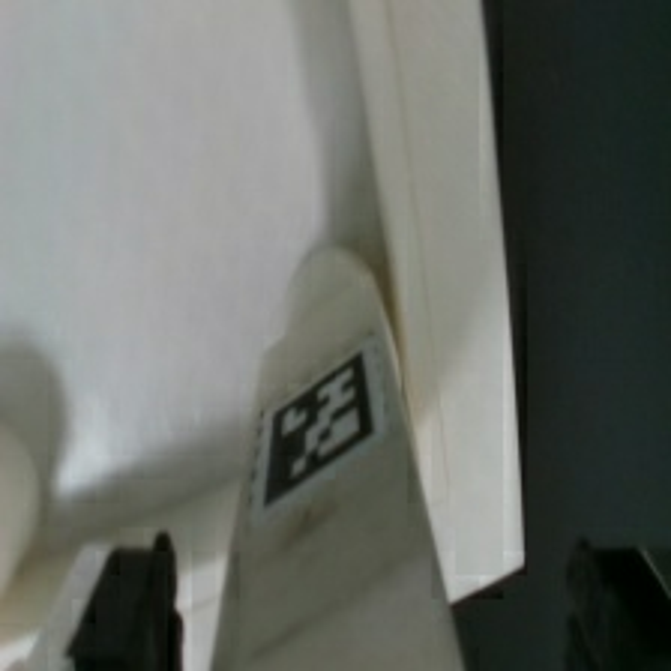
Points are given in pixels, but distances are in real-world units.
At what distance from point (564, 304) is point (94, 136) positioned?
0.15 m

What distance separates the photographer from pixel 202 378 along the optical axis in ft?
0.48

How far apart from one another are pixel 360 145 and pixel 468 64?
0.120 feet

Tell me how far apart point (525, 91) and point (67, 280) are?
0.14 meters

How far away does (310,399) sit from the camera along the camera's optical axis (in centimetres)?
9.7

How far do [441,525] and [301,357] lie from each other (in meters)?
0.05

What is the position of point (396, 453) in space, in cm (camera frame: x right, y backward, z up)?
(0.9, -7.5, -1.1)

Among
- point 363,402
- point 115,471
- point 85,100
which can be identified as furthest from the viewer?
point 115,471

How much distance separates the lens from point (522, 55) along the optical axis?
0.14 metres

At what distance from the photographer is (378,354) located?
94 mm

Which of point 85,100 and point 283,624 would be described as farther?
point 85,100

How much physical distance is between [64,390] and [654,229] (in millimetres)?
188

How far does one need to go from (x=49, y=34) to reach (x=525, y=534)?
0.570 feet

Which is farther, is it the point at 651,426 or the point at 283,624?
the point at 651,426

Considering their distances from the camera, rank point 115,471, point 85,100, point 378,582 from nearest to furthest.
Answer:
1. point 378,582
2. point 85,100
3. point 115,471

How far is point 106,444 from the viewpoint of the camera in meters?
0.15

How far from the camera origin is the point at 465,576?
0.14 meters

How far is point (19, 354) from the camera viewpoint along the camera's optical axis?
0.14 metres

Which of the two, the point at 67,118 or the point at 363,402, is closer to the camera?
the point at 363,402

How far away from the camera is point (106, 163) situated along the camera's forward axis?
0.13m

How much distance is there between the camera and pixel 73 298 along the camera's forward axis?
140mm

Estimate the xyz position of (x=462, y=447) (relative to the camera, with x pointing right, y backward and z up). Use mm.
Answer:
(34, -131, -18)

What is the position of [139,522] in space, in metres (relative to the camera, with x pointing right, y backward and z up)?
(-0.066, -0.155, -0.035)
